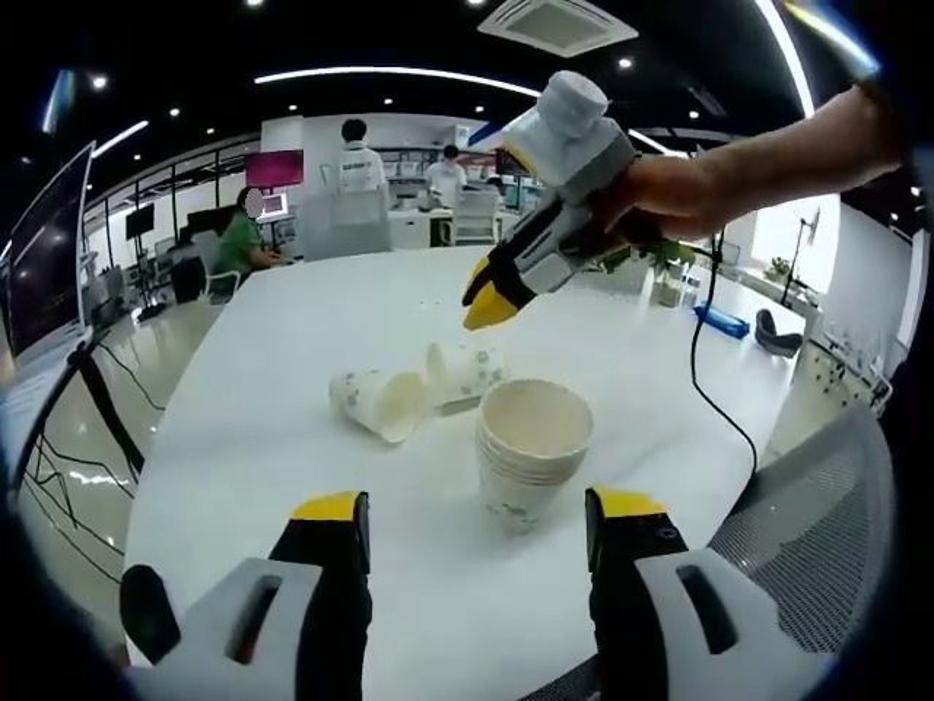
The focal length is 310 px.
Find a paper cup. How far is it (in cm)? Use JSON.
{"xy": [387, 402], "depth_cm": 28.0}
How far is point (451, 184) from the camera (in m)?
3.606
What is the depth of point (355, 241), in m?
1.477
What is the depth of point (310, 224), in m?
1.365
